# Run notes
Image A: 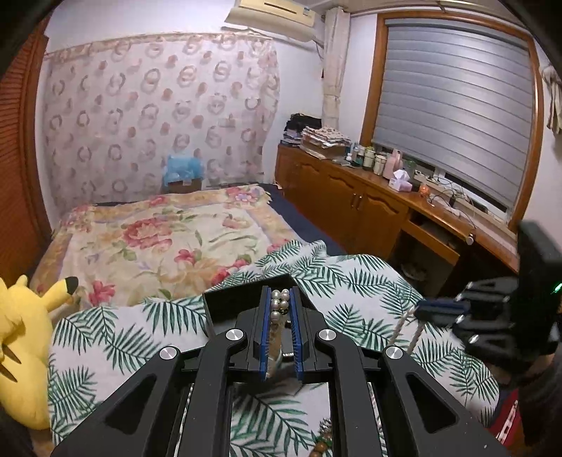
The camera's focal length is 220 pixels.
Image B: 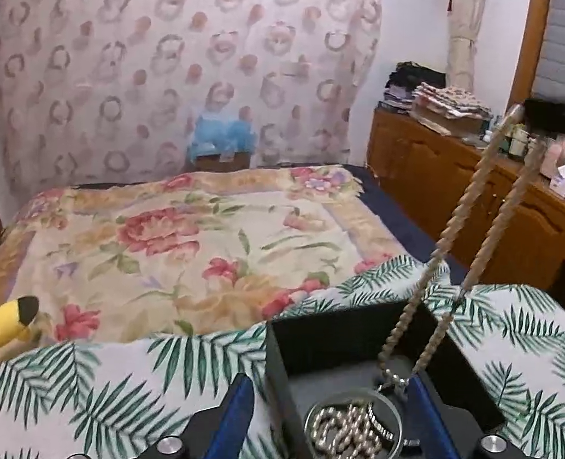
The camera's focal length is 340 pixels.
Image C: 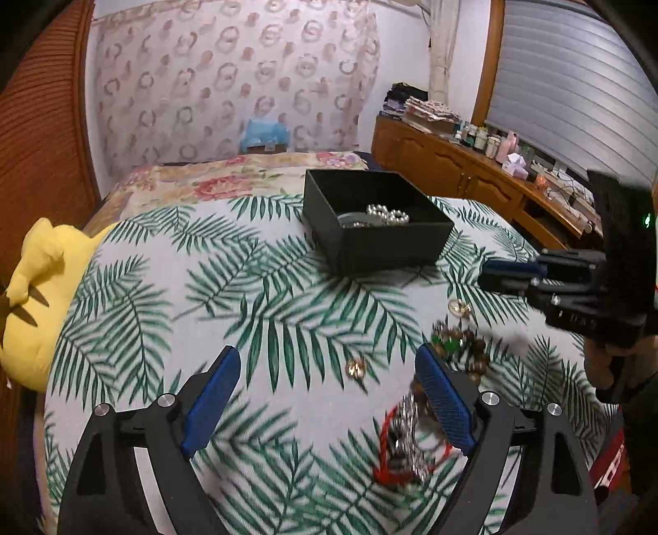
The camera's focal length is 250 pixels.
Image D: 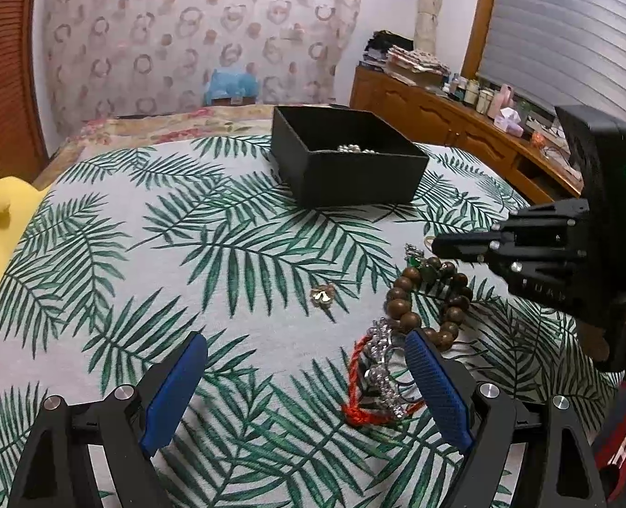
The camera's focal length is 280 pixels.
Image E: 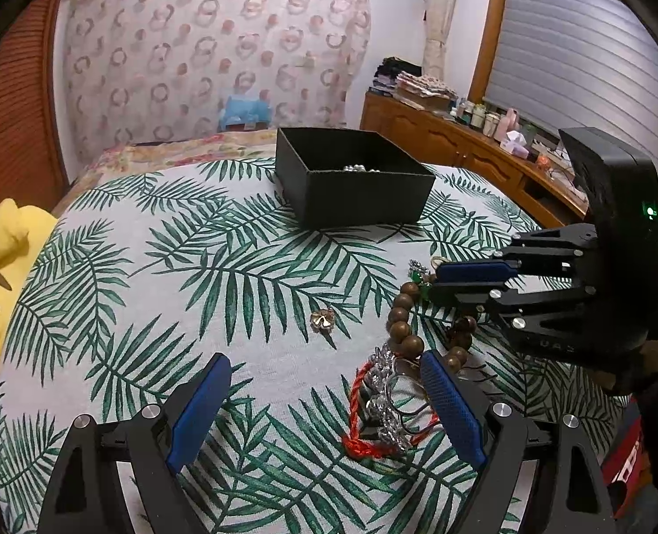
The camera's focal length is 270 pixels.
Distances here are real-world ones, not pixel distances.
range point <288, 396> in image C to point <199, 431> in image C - 9 cm
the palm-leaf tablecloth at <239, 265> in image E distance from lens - 19 cm
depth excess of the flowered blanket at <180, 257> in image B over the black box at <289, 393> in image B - 69 cm
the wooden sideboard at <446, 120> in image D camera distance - 132 cm
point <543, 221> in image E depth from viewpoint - 93 cm
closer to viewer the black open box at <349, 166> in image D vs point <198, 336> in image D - point <198, 336> in image D
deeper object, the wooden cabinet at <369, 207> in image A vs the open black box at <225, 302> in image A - the wooden cabinet
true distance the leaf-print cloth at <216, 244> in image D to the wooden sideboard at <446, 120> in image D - 156 cm
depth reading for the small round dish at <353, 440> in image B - 19 cm
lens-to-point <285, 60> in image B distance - 180 cm
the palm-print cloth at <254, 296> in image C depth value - 21 cm
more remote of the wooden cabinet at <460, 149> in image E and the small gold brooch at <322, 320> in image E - the wooden cabinet
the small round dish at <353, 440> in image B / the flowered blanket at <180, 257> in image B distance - 75 cm
